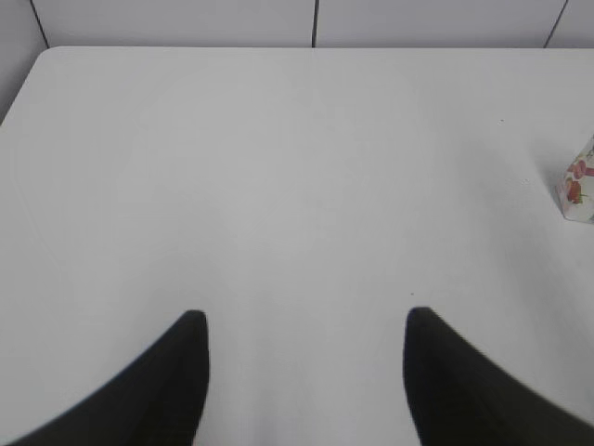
depth at point x=58, y=115	480 millimetres
point x=316, y=73 depth from viewpoint	562 millimetres
farther one between point x=497, y=318 and point x=123, y=381	point x=497, y=318
distance between point x=515, y=275 and point x=316, y=73	328 millimetres
point x=175, y=412 ↔ point x=58, y=115 distance	470 millimetres
point x=175, y=412 camera depth	93 millimetres
